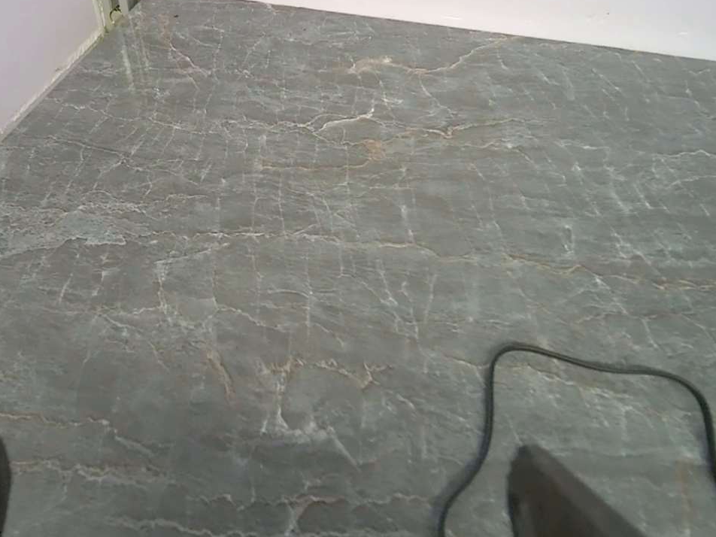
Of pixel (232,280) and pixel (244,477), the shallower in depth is pixel (244,477).
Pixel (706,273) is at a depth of 27.6 cm.
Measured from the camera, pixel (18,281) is 21.3 cm away.
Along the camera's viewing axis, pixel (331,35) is 37.6 cm out.
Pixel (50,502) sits 16.8 cm from the camera.
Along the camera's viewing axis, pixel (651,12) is 40.0 cm out.
